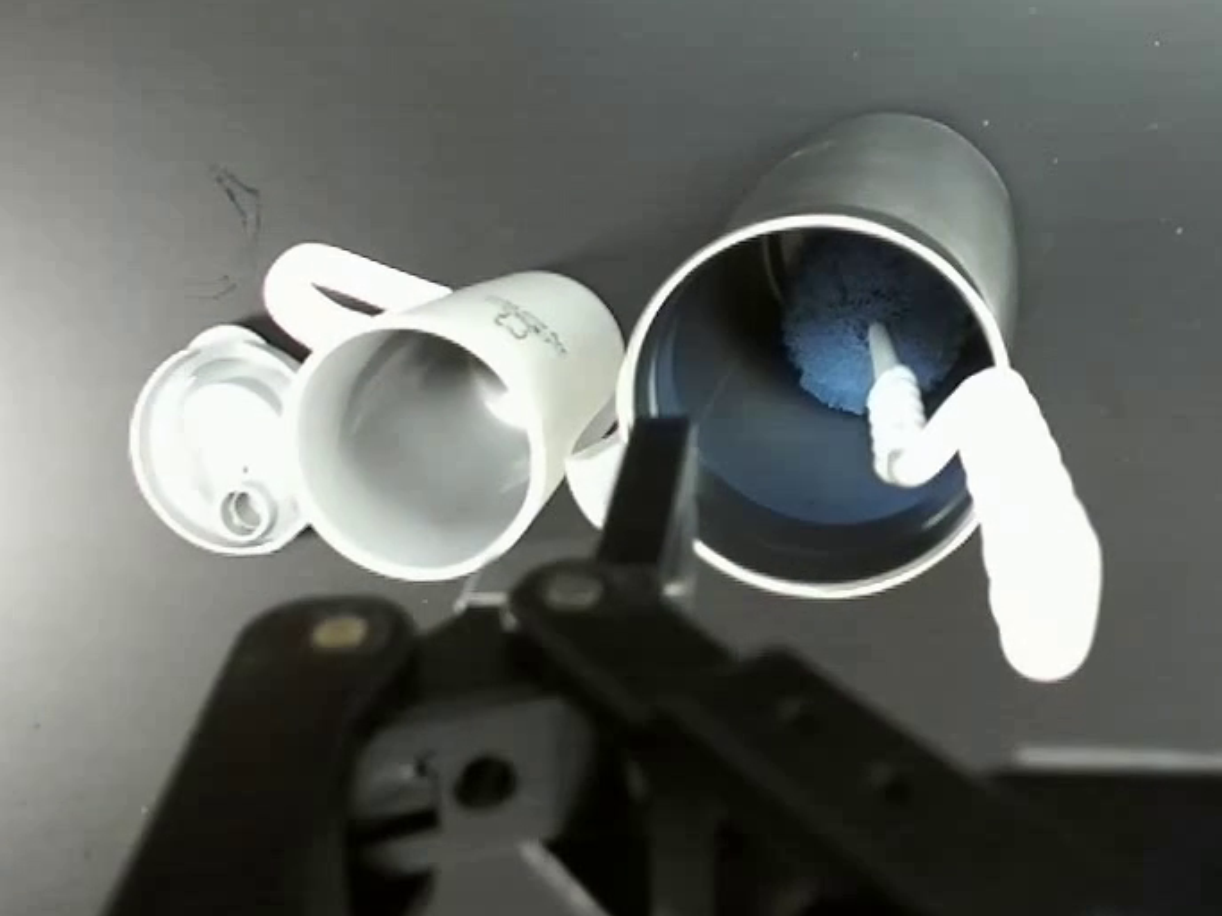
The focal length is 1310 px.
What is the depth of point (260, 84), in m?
0.518
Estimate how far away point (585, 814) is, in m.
0.117
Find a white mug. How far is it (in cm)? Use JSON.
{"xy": [453, 387], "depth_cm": 50.9}
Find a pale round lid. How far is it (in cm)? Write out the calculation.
Location: (206, 414)
Opposite edges: (207, 330), (220, 553)
Size in pixels = √((220 − 207)² + (553 − 330)²) = 223 px
Actual size ≈ 9.3 cm
Distance = focal length × actual size ÷ size in pixels = 1310 × 9.3 ÷ 223 = 54.6 cm
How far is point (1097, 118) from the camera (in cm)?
48.2
